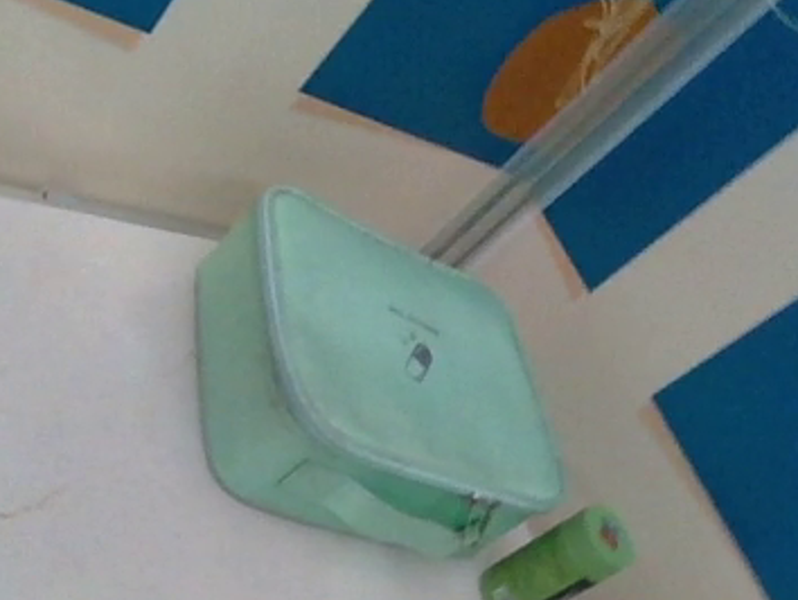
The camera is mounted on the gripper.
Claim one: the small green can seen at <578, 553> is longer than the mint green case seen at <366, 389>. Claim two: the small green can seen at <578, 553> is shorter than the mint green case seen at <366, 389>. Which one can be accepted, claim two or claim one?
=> claim two
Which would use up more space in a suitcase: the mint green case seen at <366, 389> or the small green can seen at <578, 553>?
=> the mint green case
